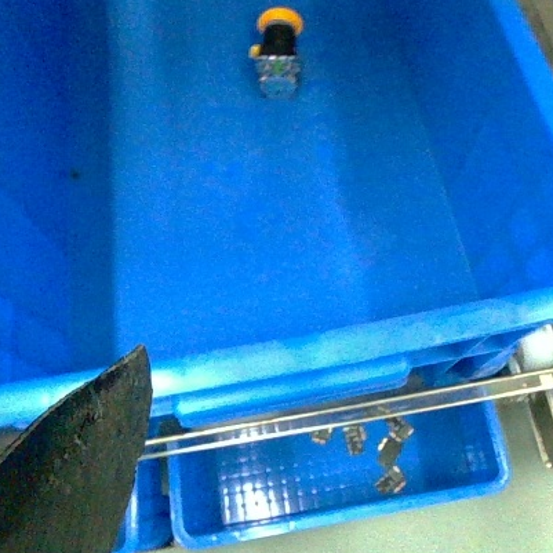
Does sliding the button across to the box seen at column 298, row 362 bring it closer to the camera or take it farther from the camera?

Closer.

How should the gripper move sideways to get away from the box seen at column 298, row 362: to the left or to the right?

Right.

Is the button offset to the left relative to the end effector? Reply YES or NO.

YES.

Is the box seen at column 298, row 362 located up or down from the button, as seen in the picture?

Down.

